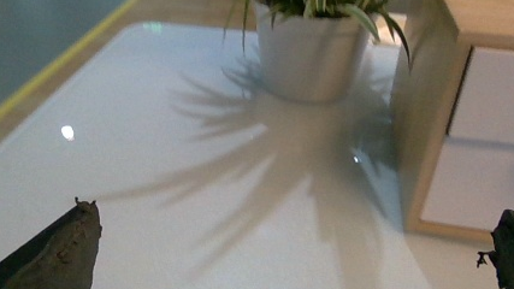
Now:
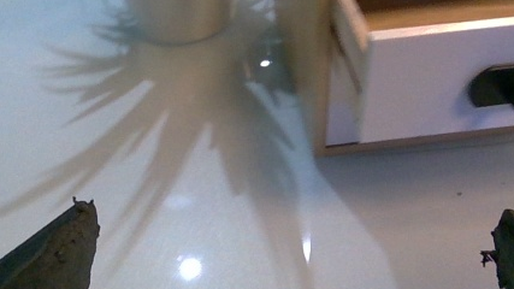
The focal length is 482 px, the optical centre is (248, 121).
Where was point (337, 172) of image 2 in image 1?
[424, 249]
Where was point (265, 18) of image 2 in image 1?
[381, 99]
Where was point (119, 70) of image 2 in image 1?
[240, 110]
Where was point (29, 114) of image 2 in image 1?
[155, 126]
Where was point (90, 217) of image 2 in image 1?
on the gripper
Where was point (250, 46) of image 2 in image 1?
[362, 119]
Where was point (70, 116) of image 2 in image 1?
[189, 136]
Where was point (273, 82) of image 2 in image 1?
[377, 154]
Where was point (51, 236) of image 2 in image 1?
on the gripper
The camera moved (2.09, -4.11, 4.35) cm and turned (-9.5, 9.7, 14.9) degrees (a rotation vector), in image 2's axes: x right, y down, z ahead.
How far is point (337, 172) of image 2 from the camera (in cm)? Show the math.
Match in image 1: (424, 249)
Lens distortion: small
With the camera's turn undone = (424, 249) rotated by (9.5, -9.7, -14.9) degrees = (349, 127)
Shift in y = 127 - 172 = -45 px
Pixels from centre = 127 - 121 = 6 px
Depth = (focal length × move down - pixels from centre × move ahead) / shift = (482 × (-4.11) - 6 × 4.35) / (-45) = (-1981.02 - 26.1) / (-45) = -2007.12 / (-45) = 44.6 cm
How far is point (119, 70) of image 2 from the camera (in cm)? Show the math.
Match in image 1: (240, 110)
Lens distortion: small
With the camera's turn undone = (240, 110) rotated by (9.5, -9.7, -14.9) degrees = (144, 42)
Shift in y = 42 - 70 = -28 px
Pixels from centre = 42 - 121 = -79 px
Depth = (focal length × move down - pixels from centre × move ahead) / shift = (482 × (-4.11) - (-79) × 4.35) / (-28) = (-1981.02 - (-343.65)) / (-28) = -1637.37 / (-28) = 58.5 cm
